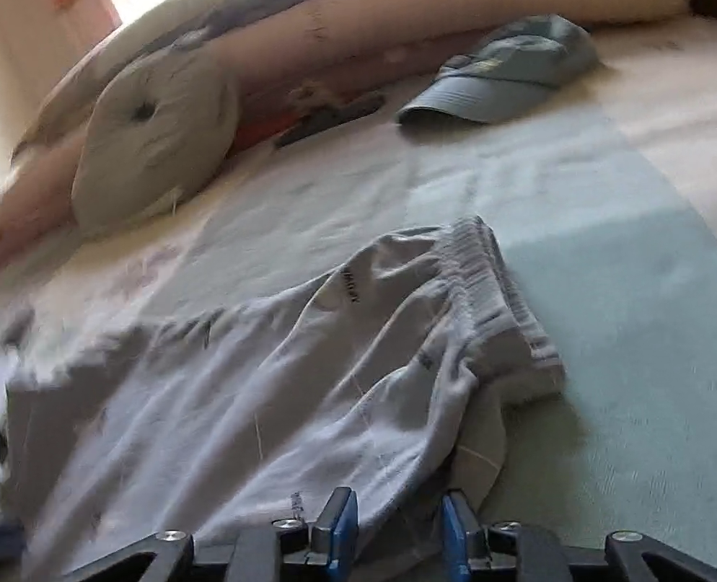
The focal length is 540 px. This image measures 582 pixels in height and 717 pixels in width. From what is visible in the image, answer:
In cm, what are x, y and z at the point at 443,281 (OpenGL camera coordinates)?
(3.7, 0.4, -23.1)

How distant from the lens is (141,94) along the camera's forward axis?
0.820 meters

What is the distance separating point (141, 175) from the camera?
29.22 inches

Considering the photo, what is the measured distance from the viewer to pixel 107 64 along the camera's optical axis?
99.3cm

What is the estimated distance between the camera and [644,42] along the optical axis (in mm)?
587

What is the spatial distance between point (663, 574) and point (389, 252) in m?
0.218

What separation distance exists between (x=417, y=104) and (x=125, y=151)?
497mm

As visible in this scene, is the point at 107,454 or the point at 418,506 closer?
the point at 418,506

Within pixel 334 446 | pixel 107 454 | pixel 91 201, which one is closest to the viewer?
pixel 334 446

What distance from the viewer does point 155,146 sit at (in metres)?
0.749

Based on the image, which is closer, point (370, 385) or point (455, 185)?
point (370, 385)

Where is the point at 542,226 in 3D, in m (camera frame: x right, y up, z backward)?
(0.103, 0.039, -0.292)

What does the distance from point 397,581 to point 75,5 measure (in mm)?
3043

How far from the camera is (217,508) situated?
0.630 feet

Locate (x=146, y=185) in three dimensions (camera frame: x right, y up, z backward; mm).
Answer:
(-307, 160, -732)

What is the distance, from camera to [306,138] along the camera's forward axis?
0.760 metres

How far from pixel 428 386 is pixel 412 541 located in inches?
2.18

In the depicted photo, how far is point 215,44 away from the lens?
85.3 centimetres

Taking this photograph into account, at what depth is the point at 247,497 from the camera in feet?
0.609

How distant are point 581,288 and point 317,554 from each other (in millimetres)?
184

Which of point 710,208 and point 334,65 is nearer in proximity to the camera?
point 710,208

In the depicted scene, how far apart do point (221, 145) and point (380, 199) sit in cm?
39.9

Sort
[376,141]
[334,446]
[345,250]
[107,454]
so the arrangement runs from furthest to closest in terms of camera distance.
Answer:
[376,141] > [345,250] > [107,454] > [334,446]
